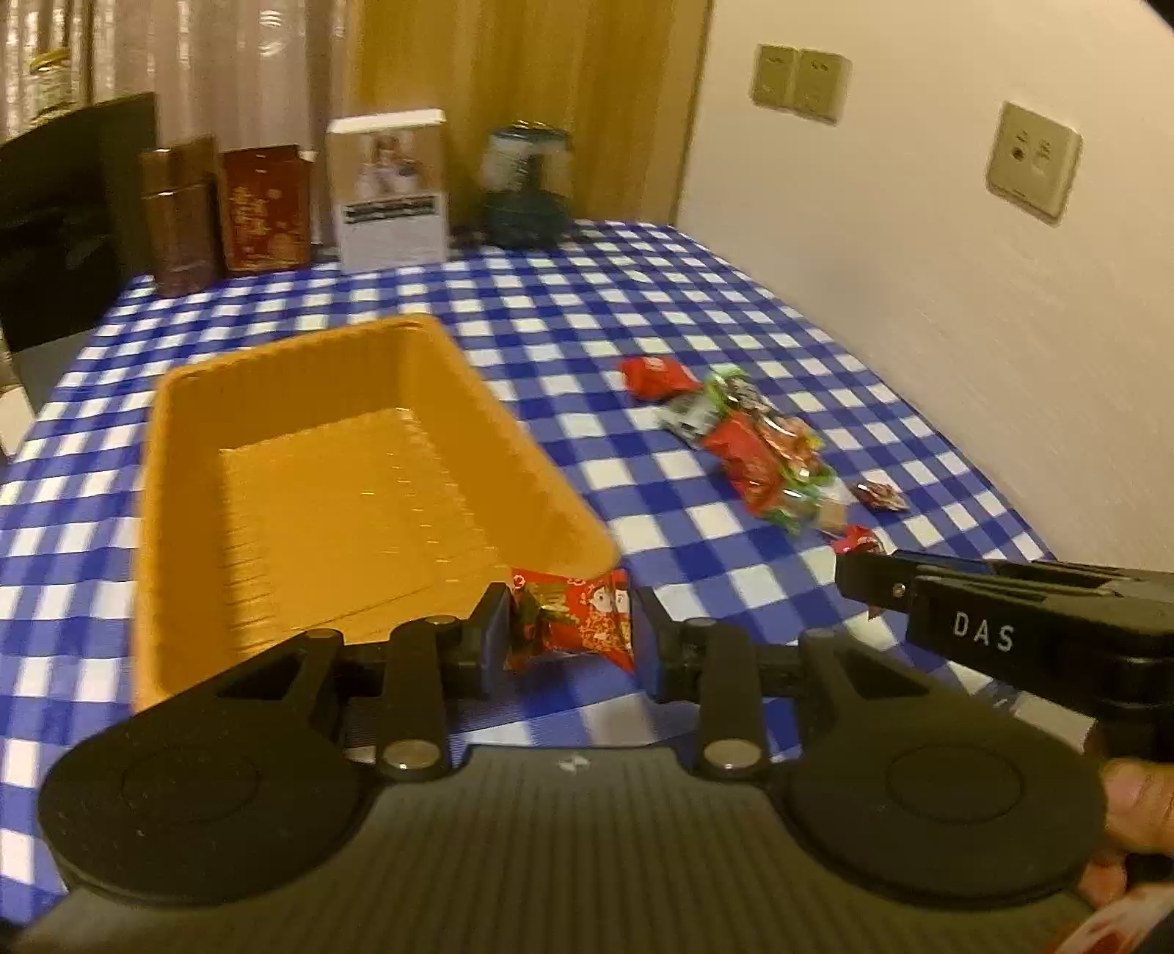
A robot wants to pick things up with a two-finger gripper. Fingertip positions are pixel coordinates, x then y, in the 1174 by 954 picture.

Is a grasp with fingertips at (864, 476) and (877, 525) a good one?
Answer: Yes

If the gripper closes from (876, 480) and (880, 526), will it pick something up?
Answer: Yes

